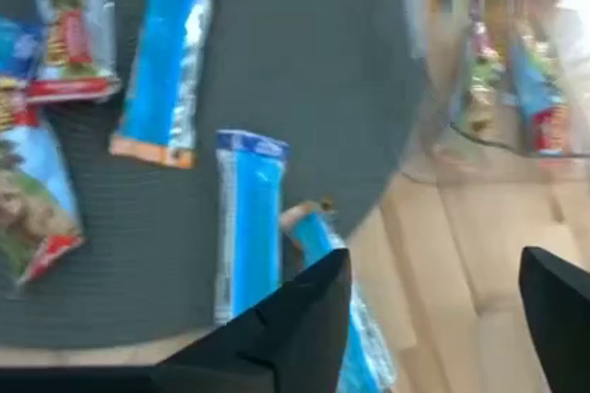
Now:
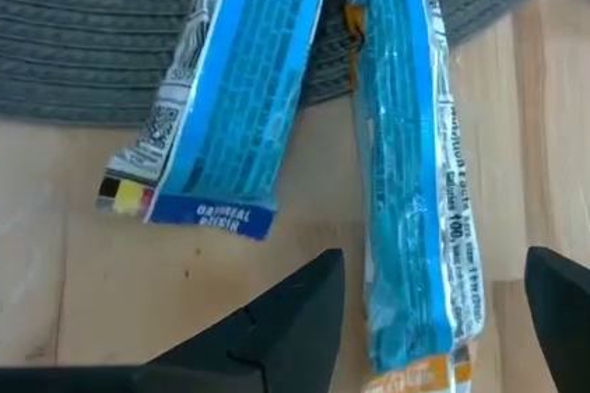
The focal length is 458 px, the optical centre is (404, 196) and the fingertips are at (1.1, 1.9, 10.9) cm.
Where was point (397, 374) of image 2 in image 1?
out of view
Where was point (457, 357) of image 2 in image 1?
out of view
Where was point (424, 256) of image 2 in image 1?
[356, 355]
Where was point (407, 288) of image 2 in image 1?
[350, 374]
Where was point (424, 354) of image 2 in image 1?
out of view
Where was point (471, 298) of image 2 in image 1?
[385, 365]
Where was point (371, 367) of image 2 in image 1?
out of view
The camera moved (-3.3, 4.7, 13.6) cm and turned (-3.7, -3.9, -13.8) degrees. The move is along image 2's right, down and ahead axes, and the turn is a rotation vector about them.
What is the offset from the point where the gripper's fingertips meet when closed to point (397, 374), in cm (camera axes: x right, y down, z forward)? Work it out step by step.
Same point in image 1: out of view, so can't triangulate
Estimated depth ≈ 12.2 cm
Right of the camera = (x − centre x) × depth / focal length = (397 − 404) × 12.2 / 458 = -0.2 cm
Down from the camera = (y − centre y) × depth / focal length = (374 − 196) × 12.2 / 458 = 4.7 cm
Offset = (right, down, depth) − fingertips = (-0.2, 4.7, 12.2) − (1.1, 1.9, 10.9) = (-1.3, 2.8, 1.3) cm
If I closed now, would that point be between the fingertips? no
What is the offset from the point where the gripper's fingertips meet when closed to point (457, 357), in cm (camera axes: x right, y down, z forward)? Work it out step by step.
Same point in image 1: out of view, so can't triangulate
Estimated depth ≈ 12.6 cm
Right of the camera = (x − centre x) × depth / focal length = (457 − 404) × 12.6 / 458 = 1.5 cm
Down from the camera = (y − centre y) × depth / focal length = (357 − 196) × 12.6 / 458 = 4.4 cm
Offset = (right, down, depth) − fingertips = (1.5, 4.4, 12.6) − (1.1, 1.9, 10.9) = (0.4, 2.5, 1.7) cm
If I closed now, would that point be between the fingertips? no
